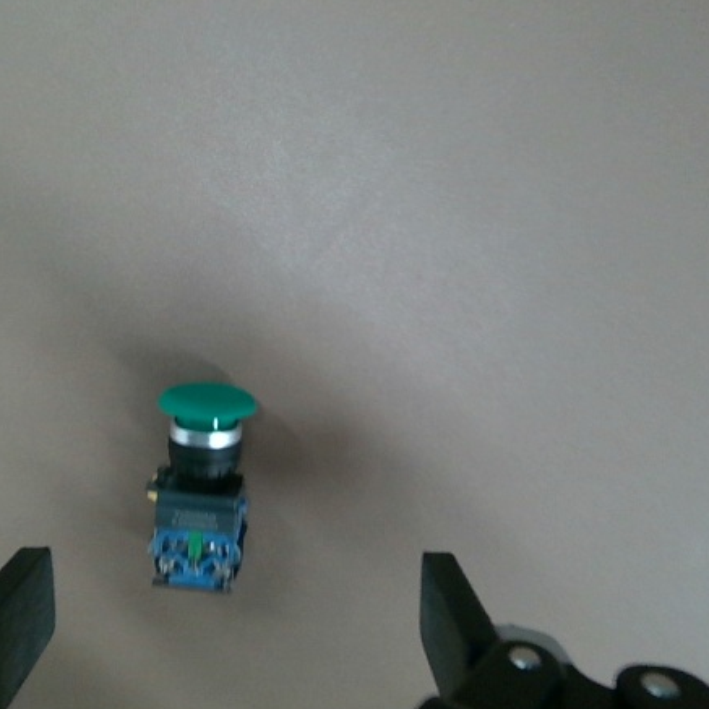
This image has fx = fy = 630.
> Align with the button at (x=203, y=484): left or right?
left
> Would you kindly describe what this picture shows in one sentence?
A push-button switch with a green mushroom-shaped cap and a blue base lies on a plain greyish-beige surface, with the black fingers of a gripper visible at the bottom corners.
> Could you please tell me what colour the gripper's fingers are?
Black
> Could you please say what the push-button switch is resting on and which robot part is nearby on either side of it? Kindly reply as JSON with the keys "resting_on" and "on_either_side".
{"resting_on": "a plain pale surface", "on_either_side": "the gripper's fingers"}
